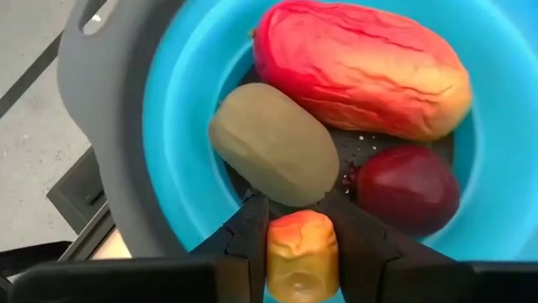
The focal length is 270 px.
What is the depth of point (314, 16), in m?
0.12
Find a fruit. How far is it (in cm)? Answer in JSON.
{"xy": [366, 68], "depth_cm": 12.1}
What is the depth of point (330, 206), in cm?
9.5
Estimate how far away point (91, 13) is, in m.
0.11
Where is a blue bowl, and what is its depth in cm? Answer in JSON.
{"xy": [203, 61], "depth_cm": 13.9}
